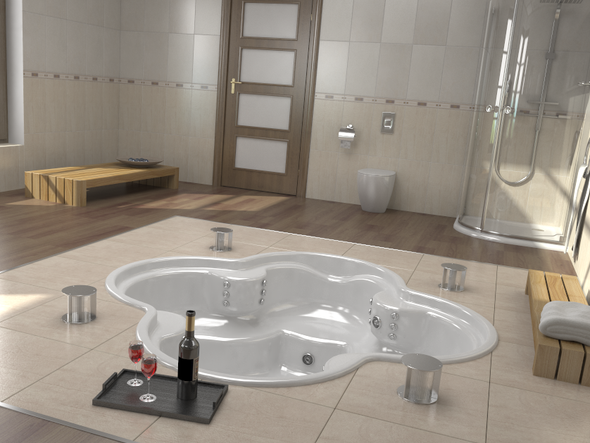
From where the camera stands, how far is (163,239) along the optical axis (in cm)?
429

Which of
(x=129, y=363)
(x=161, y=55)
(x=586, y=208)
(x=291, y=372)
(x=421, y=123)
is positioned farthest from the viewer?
(x=161, y=55)

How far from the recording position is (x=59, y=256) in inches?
144

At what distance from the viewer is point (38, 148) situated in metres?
5.85

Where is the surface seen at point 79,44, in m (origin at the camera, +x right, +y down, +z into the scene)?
(-2.16, -1.78, 6.22)

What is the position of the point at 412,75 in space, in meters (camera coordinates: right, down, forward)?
(1.10, -1.37, 5.96)

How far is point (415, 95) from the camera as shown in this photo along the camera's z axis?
598 cm

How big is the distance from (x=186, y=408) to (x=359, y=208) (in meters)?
4.29

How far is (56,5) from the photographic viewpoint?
5.84 meters

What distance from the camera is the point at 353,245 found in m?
4.58

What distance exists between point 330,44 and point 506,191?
90.1 inches

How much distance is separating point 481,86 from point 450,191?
1148 mm

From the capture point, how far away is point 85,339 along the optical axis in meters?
2.54

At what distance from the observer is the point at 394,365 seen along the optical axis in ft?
8.40

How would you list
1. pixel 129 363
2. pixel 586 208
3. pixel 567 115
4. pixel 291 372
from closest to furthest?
pixel 129 363 → pixel 291 372 → pixel 586 208 → pixel 567 115

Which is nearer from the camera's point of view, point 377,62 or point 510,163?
point 510,163

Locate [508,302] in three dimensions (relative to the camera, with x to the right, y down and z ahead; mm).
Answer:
(1195, 454, 3534)

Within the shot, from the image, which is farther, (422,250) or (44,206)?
(44,206)

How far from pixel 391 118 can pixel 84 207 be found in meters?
2.97

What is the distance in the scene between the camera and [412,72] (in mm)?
5958

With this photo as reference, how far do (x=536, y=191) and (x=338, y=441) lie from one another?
362cm

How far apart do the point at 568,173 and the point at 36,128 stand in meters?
4.64

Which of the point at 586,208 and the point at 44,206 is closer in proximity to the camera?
the point at 586,208
